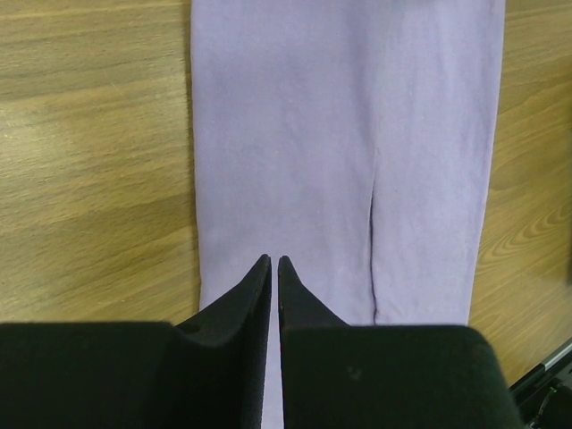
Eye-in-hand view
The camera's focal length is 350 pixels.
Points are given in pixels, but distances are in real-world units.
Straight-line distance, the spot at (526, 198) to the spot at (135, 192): 13.4 in.
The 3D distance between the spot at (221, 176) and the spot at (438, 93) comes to 6.5 in.
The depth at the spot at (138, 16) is 6.0 in.
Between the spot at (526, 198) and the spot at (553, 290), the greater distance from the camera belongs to the spot at (553, 290).
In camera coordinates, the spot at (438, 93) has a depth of 9.5 in.
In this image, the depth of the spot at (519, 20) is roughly 10.6 in.
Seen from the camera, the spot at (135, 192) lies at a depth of 6.7 in.
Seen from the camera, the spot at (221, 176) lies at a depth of 7.3 in.
